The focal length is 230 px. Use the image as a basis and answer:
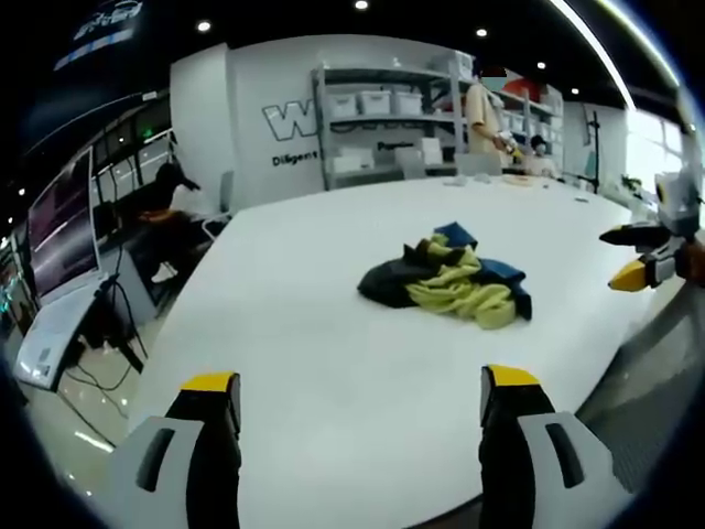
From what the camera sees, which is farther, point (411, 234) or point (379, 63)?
point (379, 63)

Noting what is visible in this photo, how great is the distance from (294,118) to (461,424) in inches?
113.29

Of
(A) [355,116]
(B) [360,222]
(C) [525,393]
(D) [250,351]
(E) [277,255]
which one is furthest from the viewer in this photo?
(A) [355,116]

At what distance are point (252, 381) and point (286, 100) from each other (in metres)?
2.84

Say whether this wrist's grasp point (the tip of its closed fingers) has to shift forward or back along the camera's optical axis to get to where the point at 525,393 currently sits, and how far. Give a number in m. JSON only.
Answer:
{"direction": "back", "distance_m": 0.059}

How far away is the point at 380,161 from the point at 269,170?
4.484ft

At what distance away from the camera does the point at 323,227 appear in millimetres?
652

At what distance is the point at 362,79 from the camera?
2099 millimetres

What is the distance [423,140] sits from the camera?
2.26 m

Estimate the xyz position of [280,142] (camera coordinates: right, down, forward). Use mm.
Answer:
(-882, -1389, 2319)

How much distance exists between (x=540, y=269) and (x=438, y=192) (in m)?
0.67

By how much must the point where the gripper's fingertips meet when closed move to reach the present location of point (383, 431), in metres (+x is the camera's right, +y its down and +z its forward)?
(0.026, 0.101, 0.048)

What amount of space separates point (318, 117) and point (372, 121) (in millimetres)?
662

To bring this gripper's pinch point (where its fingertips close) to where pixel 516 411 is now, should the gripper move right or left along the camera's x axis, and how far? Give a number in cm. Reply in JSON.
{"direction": "right", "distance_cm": 6.0}

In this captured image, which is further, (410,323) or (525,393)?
(410,323)

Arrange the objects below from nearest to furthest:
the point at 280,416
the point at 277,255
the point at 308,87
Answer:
1. the point at 280,416
2. the point at 277,255
3. the point at 308,87

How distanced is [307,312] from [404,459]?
0.793 ft

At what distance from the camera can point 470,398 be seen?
0.18 metres

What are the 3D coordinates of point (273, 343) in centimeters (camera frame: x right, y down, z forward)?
(-11.1, 10.4, 28.4)

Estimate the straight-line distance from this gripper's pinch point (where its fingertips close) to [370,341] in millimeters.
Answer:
160

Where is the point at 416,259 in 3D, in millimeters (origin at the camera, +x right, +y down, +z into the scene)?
(86, -7, 332)

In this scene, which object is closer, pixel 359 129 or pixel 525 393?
pixel 525 393

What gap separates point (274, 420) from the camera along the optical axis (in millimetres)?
186

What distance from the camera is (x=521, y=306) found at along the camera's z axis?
0.26 m

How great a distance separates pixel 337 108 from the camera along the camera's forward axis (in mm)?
1864

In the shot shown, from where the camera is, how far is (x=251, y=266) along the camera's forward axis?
49.0 centimetres

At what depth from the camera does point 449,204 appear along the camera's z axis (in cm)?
76.0
